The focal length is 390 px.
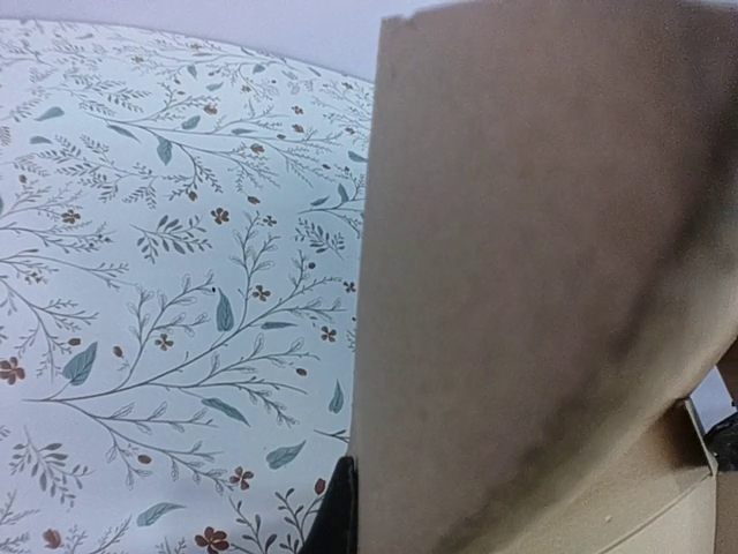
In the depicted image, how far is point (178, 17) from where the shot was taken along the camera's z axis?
41.5cm

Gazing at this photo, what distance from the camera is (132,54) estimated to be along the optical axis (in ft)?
1.20

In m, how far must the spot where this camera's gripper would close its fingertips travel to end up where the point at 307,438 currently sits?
0.18

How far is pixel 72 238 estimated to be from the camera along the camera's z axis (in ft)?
0.78

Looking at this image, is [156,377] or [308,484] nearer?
[308,484]

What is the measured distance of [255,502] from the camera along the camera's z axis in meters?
0.21

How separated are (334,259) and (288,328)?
3.49 inches

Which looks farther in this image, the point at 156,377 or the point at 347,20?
the point at 347,20

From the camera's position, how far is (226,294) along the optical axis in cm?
28.4

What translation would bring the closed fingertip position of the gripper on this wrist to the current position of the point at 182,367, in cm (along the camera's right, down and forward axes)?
(-12.2, 1.1, 14.5)

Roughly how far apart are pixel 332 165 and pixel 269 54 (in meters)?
0.24

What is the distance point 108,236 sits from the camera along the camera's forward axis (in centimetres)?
25.4

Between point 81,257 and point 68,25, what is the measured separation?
370 millimetres

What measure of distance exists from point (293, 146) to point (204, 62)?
17.7 centimetres

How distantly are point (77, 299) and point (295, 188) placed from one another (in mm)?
231

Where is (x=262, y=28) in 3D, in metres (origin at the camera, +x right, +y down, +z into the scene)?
(-0.147, -0.346, 0.475)

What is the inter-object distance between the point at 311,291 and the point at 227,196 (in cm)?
11.5

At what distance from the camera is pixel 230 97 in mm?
411

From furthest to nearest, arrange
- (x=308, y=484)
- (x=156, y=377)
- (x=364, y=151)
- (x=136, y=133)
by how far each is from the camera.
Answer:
(x=364, y=151), (x=136, y=133), (x=156, y=377), (x=308, y=484)

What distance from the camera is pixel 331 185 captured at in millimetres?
413

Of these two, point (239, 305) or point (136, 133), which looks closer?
point (239, 305)

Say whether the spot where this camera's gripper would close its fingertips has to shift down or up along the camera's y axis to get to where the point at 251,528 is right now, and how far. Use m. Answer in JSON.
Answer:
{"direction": "down", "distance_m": 0.107}

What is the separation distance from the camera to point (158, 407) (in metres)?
0.21

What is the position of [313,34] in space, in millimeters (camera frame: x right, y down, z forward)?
(-78, -352, 508)

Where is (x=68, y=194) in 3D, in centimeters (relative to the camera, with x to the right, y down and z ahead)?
(-23.8, -6.2, 25.0)

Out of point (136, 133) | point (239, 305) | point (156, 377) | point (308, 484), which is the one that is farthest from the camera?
point (136, 133)
